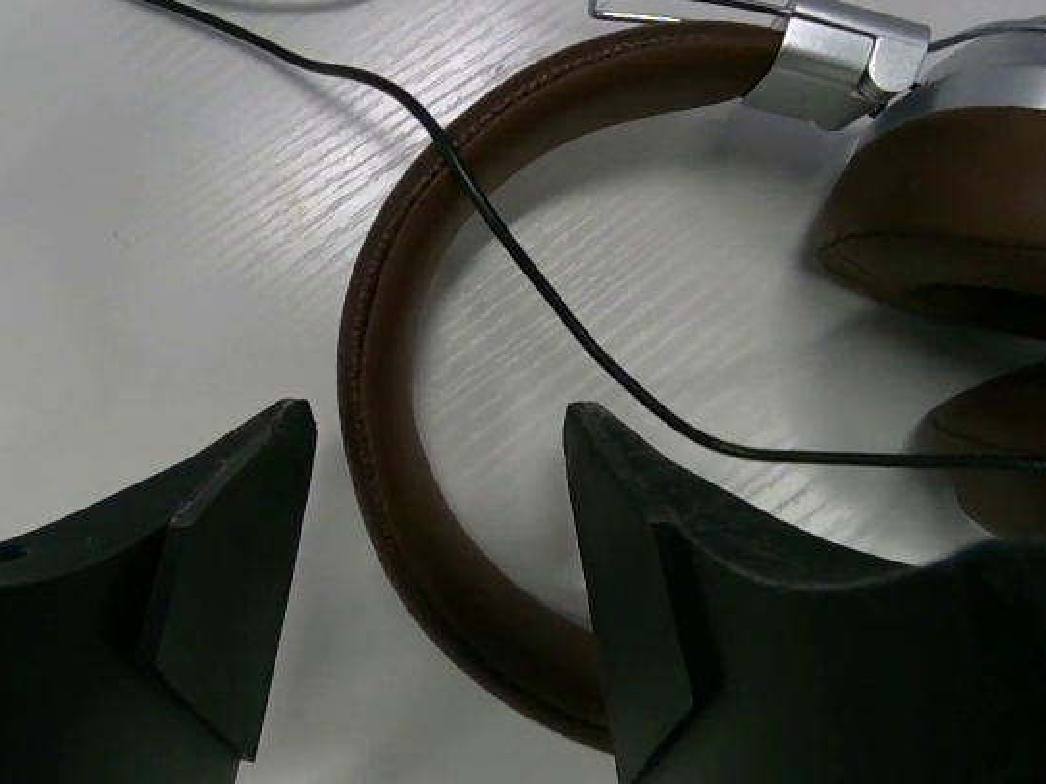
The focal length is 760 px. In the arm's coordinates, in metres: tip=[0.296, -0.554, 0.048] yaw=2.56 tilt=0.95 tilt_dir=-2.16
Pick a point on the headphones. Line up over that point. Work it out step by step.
Headphones: at (948, 216)
Where the gripper would land: (437, 408)
Gap right in the picture ≈ 0.085 m
Gap up in the picture ≈ 0.033 m
Picture right, in the arm's axes = (cos(yaw), sin(yaw)) = (cos(2.56), sin(2.56)) = (-0.836, 0.549)
Picture up, in the arm's axes = (-sin(yaw), cos(yaw)) = (-0.549, -0.836)
Move = gap right × picture right + gap up × picture up = 0.085 × (-0.836, 0.549) + 0.033 × (-0.549, -0.836) = (-0.089, 0.019) m
New position = tip + move = (0.296, -0.554) + (-0.089, 0.019) = (0.207, -0.535) m
Distance to move = √((-0.089)² + 0.019²) = 0.091 m
Lined up already (within 0.02 m)? 0.091 ≥ 0.02, so no
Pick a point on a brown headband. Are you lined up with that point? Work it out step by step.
Brown headband: at (532, 657)
Where the gripper would land: (437, 408)
Gap right in the picture ≈ 0.019 m
Gap up in the picture ≈ -0.049 m
Picture right, in the arm's axes = (cos(yaw), sin(yaw)) = (cos(2.56), sin(2.56)) = (-0.836, 0.549)
Picture up, in the arm's axes = (-sin(yaw), cos(yaw)) = (-0.549, -0.836)
Move = gap right × picture right + gap up × picture up = 0.019 × (-0.836, 0.549) + (-0.049) × (-0.549, -0.836) = (0.011, 0.051) m
New position = tip + move = (0.296, -0.554) + (0.011, 0.051) = (0.307, -0.503) m
Distance to move = √(0.011² + 0.051²) = 0.052 m
Lined up (within 0.02 m)? 0.052 ≥ 0.02, so no
